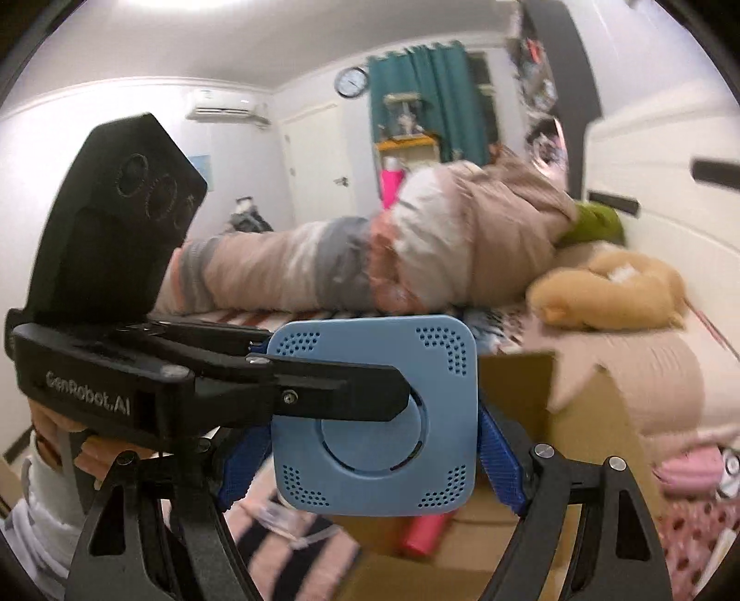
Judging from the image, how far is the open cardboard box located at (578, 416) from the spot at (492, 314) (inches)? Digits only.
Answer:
19.8
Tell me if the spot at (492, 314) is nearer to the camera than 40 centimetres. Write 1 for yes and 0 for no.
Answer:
0
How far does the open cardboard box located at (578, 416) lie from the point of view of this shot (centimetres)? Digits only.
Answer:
18.0
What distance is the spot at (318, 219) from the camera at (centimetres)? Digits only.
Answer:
343.1
